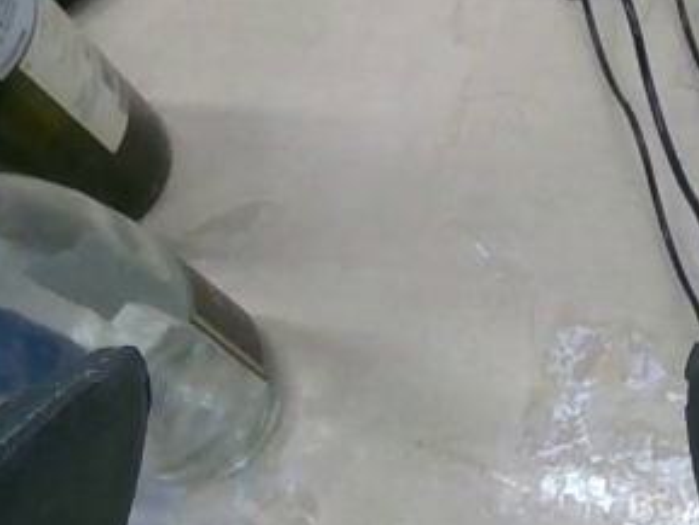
The camera sees the surface at (35,39) at a depth of 398 mm.
As the crow flies, the surface at (364,97) to the surface at (579,514) is 216 mm.
The surface at (35,39) and the surface at (230,502) are 205 mm apart.
distance from the surface at (371,25) to the surface at (250,310) is roughly 152 mm
